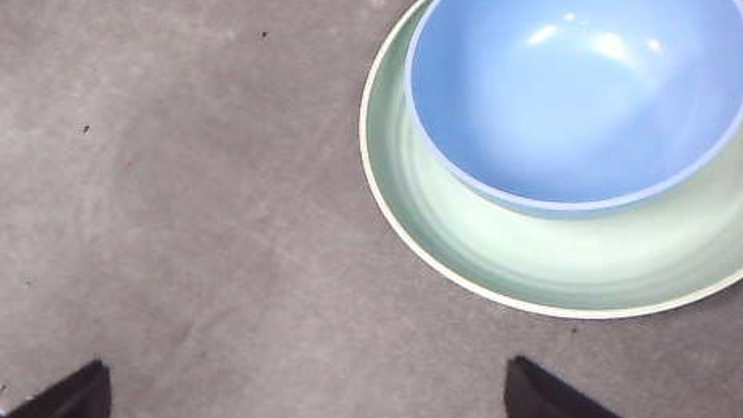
Question: What direction, left or right, puts the gripper in line with the bowl located at <580, 68>?
Answer: right

Question: Gripper-frame vertical error to the bowl located at <580, 68>?
Answer: up 0.8 cm

Question: I want to know how far the bowl located at <580, 68> is from the camera.
Answer: about 35.9 cm

